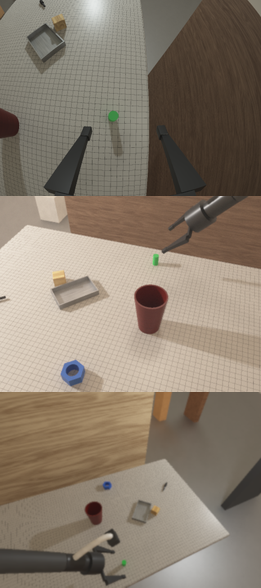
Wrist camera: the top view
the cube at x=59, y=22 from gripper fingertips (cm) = 27
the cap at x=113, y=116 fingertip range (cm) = 5
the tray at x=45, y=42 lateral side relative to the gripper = left
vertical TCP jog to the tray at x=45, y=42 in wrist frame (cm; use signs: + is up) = 11
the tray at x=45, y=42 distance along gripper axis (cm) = 15
